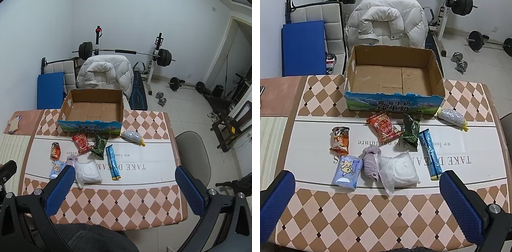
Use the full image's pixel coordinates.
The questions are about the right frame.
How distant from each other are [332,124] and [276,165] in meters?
0.244

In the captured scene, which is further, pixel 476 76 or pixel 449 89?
pixel 476 76

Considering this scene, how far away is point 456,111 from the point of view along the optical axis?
24.02 inches

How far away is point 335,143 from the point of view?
0.507 m

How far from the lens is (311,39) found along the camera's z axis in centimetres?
94.5

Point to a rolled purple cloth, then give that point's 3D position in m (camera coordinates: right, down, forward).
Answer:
[371,161], at (-0.040, 0.103, 0.499)

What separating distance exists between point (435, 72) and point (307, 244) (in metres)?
0.729

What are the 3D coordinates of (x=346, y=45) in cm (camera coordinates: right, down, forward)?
(-27.0, -57.7, 114.3)

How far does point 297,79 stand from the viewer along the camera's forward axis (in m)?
0.672

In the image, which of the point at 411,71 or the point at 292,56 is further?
the point at 292,56

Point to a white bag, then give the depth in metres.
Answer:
(398, 170), 0.473 metres

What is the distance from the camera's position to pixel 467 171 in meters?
0.540

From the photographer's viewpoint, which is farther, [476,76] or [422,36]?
[476,76]

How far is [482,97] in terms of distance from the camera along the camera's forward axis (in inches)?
27.70

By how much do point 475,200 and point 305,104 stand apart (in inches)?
25.56

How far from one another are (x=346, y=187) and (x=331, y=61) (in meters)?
0.903

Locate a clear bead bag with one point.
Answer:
(451,117)

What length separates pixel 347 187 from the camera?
46.5cm

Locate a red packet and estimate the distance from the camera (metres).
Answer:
(384, 126), 0.562 metres

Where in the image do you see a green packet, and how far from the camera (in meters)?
(410, 131), 0.546 meters

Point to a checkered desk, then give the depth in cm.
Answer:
(366,214), 45.5 cm

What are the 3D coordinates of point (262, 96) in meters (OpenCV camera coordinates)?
(-0.533, -0.126, 0.615)

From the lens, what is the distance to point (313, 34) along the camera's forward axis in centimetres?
94.0
